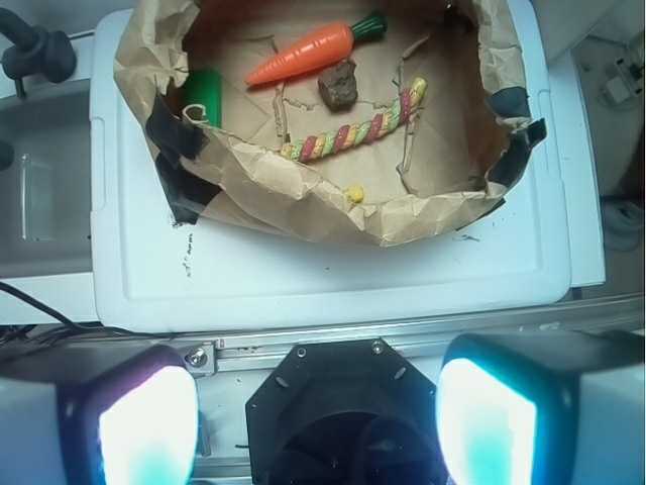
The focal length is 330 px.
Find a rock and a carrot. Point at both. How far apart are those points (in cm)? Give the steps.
Rock: pixel (337, 81), depth: about 27.3 cm
Carrot: pixel (326, 45), depth: about 27.5 cm
Offset in the image plane: about 3.3 cm
Depth offset = 27.5 - 27.3 = 0.2 cm
Straight-line distance = sqrt(offset in the image plane^2 + depth offset^2) = sqrt(3.3^2 + 0.2^2) = 3.3 cm
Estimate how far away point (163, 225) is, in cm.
31.7
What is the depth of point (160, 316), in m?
0.313
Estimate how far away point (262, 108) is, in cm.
28.9
